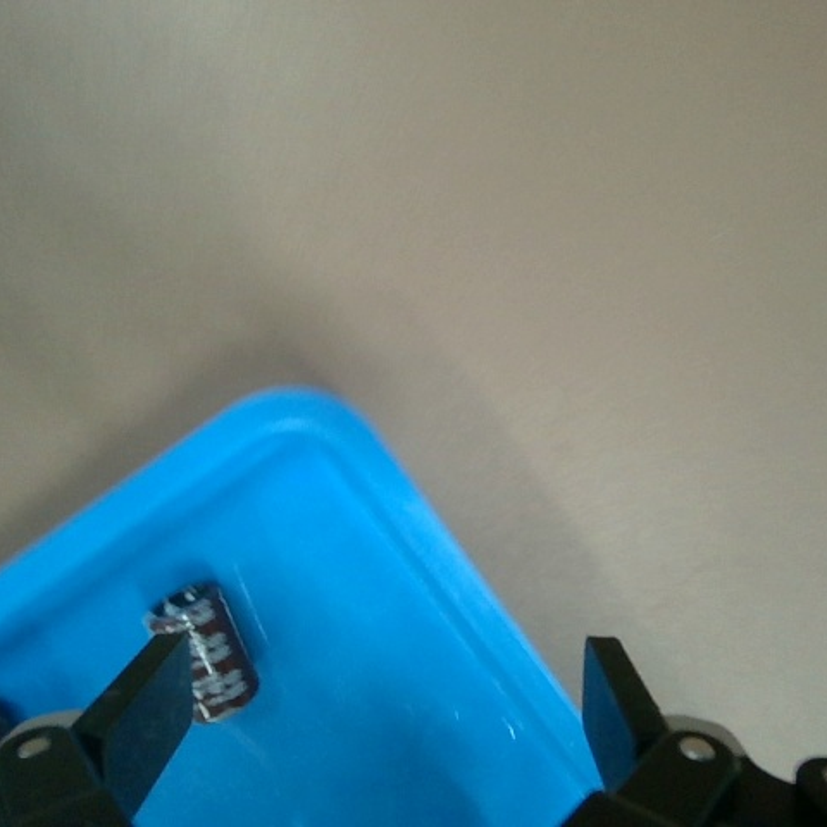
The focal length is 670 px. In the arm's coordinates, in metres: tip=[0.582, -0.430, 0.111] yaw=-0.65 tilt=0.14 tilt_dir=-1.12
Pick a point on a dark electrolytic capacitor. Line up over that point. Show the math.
Dark electrolytic capacitor: pixel (226, 681)
Going straight down, the gripper lands at: (368, 529)
Error right in the picture ~ -0.056 m
Error up in the picture ~ -0.048 m
Picture right, in the arm's axes = (cos(yaw), sin(yaw)) = (cos(-0.65), sin(-0.65)) = (0.796, -0.605)
Picture up, in the arm's axes = (-sin(yaw), cos(yaw)) = (0.605, 0.796)
Move = error right * picture right + error up * picture up = -0.056 * (0.796, -0.605) + (-0.048) * (0.605, 0.796) = (-0.074, -0.004) m
Target = tip + move = (0.582, -0.430) + (-0.074, -0.004) = (0.508, -0.434) m
Distance to move = sqrt((-0.074)**2 + (-0.004)**2) = 0.074 m
Lined up before moving (within 0.02 m)? 0.074 >= 0.02, so no
